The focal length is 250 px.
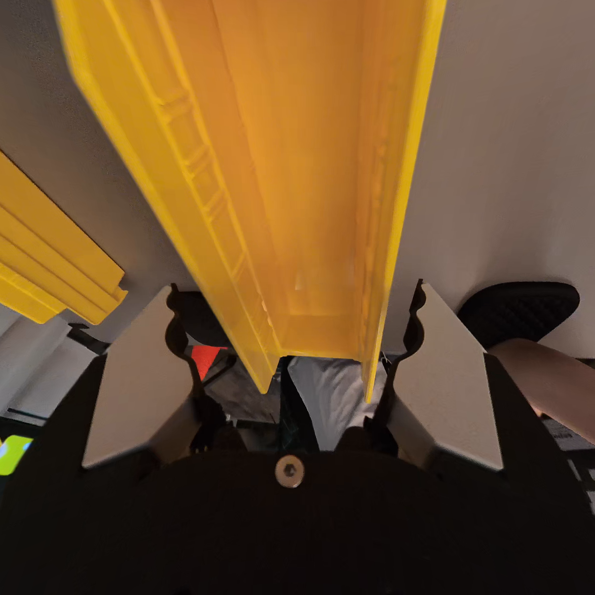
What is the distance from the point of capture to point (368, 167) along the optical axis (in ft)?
0.462

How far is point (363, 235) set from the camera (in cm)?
17.2

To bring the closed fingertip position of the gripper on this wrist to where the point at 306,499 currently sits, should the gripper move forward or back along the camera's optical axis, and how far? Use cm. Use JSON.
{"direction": "back", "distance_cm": 10.6}

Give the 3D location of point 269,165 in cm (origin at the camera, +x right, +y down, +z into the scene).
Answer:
(-2.1, -9.7, 18.4)

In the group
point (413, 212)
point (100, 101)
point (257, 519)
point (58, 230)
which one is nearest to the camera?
point (257, 519)

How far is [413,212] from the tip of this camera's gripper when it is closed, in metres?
0.185

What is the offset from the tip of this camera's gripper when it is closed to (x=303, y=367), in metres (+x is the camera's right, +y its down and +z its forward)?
(0.019, 0.224, 0.595)

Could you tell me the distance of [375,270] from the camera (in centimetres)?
14.1

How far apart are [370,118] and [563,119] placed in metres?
0.183

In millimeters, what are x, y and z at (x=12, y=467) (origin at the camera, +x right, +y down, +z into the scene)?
(-1181, 703, 1034)

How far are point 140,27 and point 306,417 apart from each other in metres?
0.944

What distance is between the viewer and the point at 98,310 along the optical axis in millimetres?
361

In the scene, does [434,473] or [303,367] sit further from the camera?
[303,367]

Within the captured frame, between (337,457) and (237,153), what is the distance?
16.8cm

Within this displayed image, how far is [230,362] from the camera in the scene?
2.404 metres

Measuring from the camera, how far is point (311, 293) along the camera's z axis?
0.273m

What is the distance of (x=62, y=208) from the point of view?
0.324m

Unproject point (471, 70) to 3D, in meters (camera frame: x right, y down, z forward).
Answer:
(0.123, -0.161, 0.176)

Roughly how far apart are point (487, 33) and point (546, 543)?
25.7 centimetres

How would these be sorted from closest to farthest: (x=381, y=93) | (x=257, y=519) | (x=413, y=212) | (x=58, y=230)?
(x=257, y=519) < (x=381, y=93) < (x=413, y=212) < (x=58, y=230)

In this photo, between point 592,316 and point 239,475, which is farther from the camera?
point 592,316

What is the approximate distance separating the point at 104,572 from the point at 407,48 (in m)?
0.138

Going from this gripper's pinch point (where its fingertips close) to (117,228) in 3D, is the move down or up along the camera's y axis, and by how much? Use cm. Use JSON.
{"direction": "up", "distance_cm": 8.0}

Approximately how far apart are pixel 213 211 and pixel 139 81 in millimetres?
56

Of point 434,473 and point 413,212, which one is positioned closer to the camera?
point 434,473

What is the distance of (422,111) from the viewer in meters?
0.078

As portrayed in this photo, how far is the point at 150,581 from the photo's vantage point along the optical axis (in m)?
0.038
